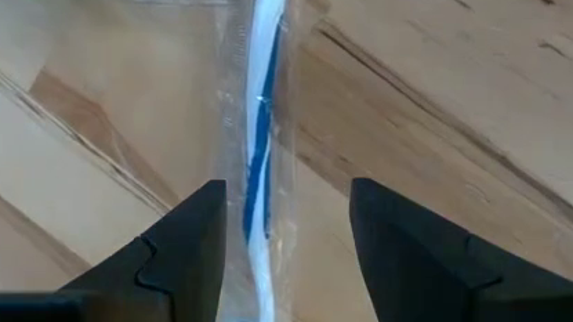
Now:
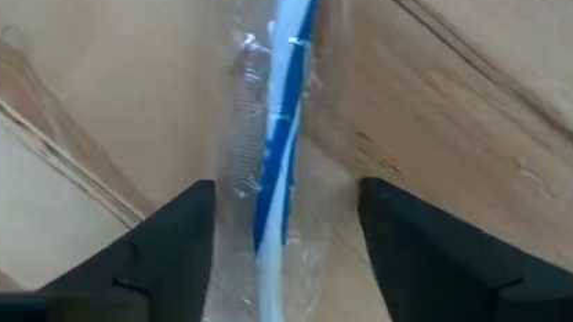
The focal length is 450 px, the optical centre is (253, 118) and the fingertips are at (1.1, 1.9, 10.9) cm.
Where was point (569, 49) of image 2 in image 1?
[494, 95]
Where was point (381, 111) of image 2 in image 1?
[357, 141]
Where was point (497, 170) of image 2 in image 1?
[447, 184]
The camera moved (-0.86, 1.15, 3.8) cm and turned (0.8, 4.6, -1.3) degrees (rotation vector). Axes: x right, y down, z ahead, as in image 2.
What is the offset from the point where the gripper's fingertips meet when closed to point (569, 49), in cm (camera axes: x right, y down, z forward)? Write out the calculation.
Match in image 1: (494, 95)
Lens distortion: small
Corrected for the turn = (494, 95) rotated by (-0.8, -4.6, 1.3) degrees = (450, 107)
Disparity in x = 450 - 569 = -119 px
Pixels from centre = 450 - 253 = 197 px
Depth = (focal length * move right - pixels from centre * move ahead) / disparity = (450 * (-0.86) - 197 * 3.8) / (-119) = (-387 - 748.6) / (-119) = -1135.6 / (-119) = 9.5 cm
Right of the camera = (x - centre x) * depth / focal length = (569 - 253) * 9.5 / 450 = 6.7 cm
Down from the camera = (y - centre y) * depth / focal length = (49 - 118) * 9.5 / 450 = -1.5 cm
Offset = (right, down, depth) - fingertips = (6.7, -1.5, 9.5) - (1.1, 1.9, 10.9) = (5.6, -3.4, -1.4) cm
Between the fingers? no
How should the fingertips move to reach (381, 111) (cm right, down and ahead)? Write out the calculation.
Match in image 1: (357, 141)
Lens distortion: small
Corrected for the turn = (357, 141) rotated by (-0.8, -4.6, 1.3) degrees = (319, 149)
Disparity in x = 319 - 381 = -62 px
Pixels from centre = 319 - 253 = 66 px
Depth = (focal length * move right - pixels from centre * move ahead) / disparity = (450 * (-0.86) - 66 * 3.8) / (-62) = (-387 - 250.8) / (-62) = -637.8 / (-62) = 10.3 cm
Right of the camera = (x - centre x) * depth / focal length = (381 - 253) * 10.3 / 450 = 2.9 cm
Down from the camera = (y - centre y) * depth / focal length = (111 - 118) * 10.3 / 450 = -0.2 cm
Offset = (right, down, depth) - fingertips = (2.9, -0.2, 10.3) - (1.1, 1.9, 10.9) = (1.8, -2.1, -0.6) cm
Between the fingers? no
